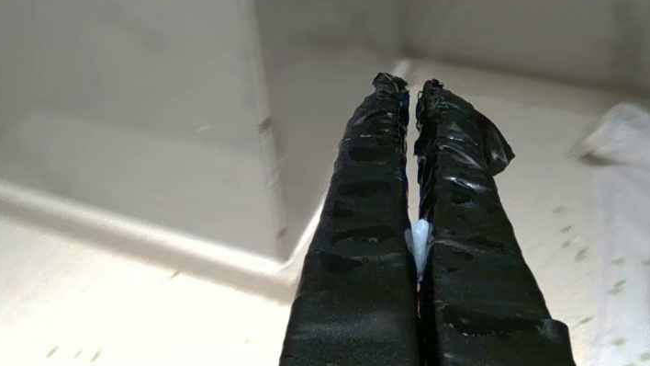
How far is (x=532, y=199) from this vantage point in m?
0.627

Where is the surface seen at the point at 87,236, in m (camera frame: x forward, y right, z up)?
(0.590, -0.228, -0.051)

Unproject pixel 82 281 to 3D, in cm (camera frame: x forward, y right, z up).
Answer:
(56.9, -22.4, -9.1)

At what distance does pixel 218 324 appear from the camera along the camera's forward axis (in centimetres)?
52.1

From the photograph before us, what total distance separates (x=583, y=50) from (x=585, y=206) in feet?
0.805

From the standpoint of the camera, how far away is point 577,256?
56.9cm

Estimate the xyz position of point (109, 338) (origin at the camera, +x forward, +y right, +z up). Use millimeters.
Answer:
(523, -182, -132)

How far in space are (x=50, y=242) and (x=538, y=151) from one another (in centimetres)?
53.4

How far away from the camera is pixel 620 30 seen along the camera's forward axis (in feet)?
2.366

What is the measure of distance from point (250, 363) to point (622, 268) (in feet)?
1.164

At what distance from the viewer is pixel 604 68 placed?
2.471ft

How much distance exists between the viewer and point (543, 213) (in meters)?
0.611

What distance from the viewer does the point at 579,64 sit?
30.03 inches

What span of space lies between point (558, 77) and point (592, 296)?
0.356m

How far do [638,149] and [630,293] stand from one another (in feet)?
0.667

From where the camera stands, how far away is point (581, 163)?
26.08 inches

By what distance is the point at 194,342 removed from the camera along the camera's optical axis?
0.510m
